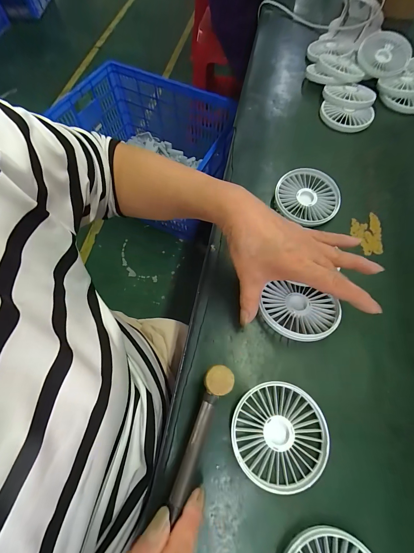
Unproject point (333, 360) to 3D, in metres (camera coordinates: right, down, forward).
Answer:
(0.138, 0.092, 0.270)

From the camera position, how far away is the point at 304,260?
222mm

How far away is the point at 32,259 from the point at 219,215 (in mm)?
154

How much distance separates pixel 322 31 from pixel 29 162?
724mm

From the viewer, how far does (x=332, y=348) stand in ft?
0.90

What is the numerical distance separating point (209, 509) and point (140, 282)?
941 millimetres

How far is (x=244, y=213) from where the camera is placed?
23.1cm

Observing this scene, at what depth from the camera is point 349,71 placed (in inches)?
17.49

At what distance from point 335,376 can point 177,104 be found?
4.074 ft

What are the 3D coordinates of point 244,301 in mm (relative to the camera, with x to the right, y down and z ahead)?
(39, 26, 254)

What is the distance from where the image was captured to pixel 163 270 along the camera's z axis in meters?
1.12

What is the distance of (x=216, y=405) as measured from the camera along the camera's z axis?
25.0cm

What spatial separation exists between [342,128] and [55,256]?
1.599ft

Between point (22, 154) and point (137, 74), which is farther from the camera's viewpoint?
point (137, 74)

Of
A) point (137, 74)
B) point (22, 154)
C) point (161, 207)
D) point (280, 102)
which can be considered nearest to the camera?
point (22, 154)

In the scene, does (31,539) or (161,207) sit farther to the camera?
(161,207)

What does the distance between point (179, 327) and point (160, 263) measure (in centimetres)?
69.3

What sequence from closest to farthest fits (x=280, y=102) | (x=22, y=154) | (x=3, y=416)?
(x=3, y=416) < (x=22, y=154) < (x=280, y=102)

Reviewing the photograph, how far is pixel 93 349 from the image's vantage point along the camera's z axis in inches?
7.87

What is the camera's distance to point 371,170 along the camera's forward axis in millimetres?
397

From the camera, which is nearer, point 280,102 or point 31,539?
point 31,539

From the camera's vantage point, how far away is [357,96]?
444 mm

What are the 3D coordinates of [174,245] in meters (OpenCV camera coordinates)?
(-0.151, -0.144, 1.166)
